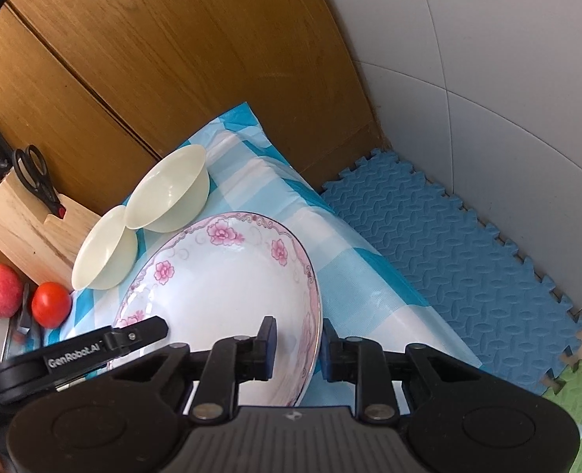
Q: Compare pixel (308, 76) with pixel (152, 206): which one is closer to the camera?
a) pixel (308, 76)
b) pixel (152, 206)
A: b
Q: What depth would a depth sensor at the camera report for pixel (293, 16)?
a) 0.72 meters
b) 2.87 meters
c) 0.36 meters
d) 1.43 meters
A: c
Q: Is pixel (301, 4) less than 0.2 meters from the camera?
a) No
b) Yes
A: a
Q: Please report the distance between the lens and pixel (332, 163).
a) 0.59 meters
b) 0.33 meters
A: a
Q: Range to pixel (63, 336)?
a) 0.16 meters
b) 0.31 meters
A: b
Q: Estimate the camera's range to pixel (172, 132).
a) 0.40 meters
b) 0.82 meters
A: a
